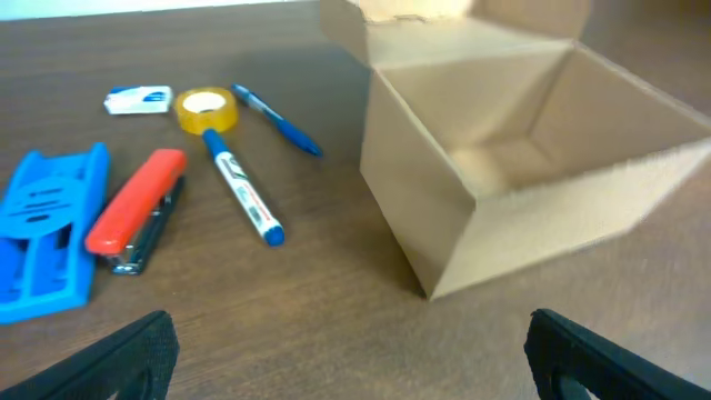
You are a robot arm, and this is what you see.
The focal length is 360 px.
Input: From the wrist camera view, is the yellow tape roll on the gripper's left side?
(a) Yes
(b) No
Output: (a) Yes
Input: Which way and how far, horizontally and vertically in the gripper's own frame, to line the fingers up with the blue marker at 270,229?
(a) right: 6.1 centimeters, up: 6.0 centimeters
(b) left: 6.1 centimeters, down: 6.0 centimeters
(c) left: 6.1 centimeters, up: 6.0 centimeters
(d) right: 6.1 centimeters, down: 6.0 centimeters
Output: (b) left: 6.1 centimeters, down: 6.0 centimeters
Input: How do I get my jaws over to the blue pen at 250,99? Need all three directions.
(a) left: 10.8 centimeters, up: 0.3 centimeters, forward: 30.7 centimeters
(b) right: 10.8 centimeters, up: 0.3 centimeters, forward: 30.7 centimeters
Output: (a) left: 10.8 centimeters, up: 0.3 centimeters, forward: 30.7 centimeters
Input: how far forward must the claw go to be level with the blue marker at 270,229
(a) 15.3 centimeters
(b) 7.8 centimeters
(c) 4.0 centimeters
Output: (a) 15.3 centimeters
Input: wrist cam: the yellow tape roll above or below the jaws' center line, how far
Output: up: 0.3 centimeters
